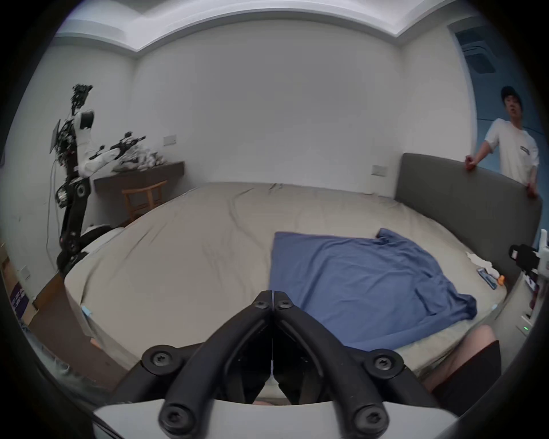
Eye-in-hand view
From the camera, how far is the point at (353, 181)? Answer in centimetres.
The camera is 145.7 centimetres from the point at (353, 181).
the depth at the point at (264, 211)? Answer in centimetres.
90.5 centimetres.
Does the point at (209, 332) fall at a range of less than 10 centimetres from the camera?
No
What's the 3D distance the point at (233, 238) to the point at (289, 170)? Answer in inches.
Looks like 40.8 inches.
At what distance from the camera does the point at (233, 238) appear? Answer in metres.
Depth: 0.625 metres.
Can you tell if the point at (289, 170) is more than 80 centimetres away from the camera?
Yes
